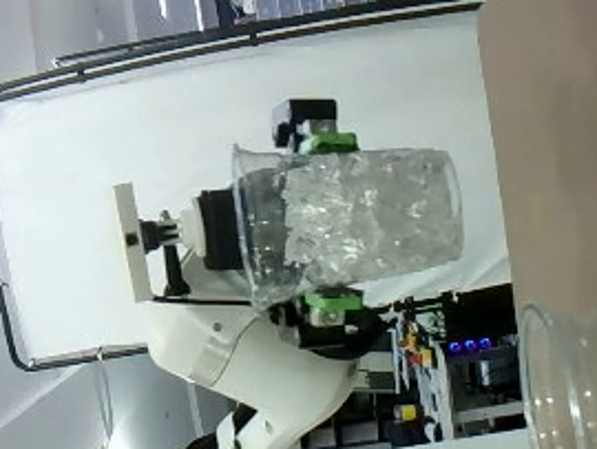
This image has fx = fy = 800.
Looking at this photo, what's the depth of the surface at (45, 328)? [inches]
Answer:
98.4 in from the camera.
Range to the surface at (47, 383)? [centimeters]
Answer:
About 357.7 cm.
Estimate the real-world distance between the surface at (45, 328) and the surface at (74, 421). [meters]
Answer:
Estimated: 1.515 m.
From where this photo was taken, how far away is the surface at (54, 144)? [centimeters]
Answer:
247.1 cm, roughly.
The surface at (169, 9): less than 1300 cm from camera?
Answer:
yes
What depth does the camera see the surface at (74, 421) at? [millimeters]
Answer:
Around 3829 mm.
